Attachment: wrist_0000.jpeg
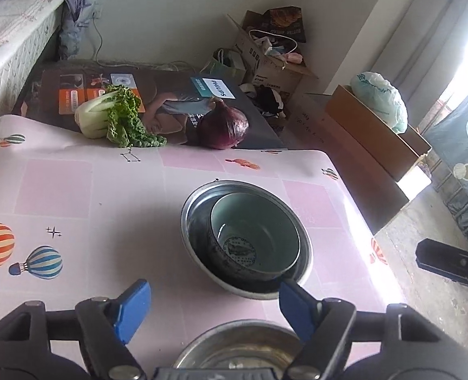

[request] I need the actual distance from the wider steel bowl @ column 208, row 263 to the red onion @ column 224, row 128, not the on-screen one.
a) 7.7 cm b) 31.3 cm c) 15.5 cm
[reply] b) 31.3 cm
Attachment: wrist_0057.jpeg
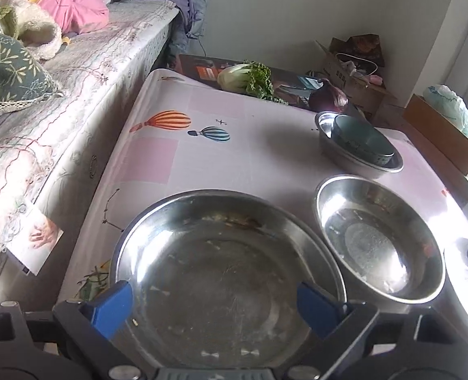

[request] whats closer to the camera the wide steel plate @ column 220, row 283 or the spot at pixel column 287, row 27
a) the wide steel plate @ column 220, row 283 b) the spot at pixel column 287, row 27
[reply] a) the wide steel plate @ column 220, row 283
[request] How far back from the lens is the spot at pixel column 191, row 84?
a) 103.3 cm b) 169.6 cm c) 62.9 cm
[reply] c) 62.9 cm
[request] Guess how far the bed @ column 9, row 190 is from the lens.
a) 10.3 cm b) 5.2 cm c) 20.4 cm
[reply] c) 20.4 cm
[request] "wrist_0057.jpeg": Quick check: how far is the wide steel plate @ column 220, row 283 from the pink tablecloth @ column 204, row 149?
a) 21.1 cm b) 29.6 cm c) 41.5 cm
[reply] a) 21.1 cm
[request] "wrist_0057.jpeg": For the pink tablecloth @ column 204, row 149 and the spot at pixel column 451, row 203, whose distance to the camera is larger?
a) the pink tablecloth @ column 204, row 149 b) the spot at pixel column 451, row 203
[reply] b) the spot at pixel column 451, row 203
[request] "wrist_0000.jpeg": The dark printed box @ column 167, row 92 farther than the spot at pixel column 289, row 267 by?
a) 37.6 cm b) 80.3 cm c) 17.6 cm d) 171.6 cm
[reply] a) 37.6 cm
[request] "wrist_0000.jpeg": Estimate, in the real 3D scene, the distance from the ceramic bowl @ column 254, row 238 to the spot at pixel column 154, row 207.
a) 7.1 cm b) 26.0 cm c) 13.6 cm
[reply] c) 13.6 cm
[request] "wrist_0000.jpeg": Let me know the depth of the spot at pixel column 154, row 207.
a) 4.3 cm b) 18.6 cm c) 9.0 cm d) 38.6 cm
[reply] d) 38.6 cm
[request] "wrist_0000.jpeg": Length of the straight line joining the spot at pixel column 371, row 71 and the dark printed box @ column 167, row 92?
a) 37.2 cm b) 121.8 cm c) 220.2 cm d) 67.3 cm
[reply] b) 121.8 cm
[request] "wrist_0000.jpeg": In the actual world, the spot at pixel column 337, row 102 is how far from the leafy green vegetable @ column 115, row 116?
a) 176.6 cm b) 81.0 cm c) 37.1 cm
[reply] b) 81.0 cm
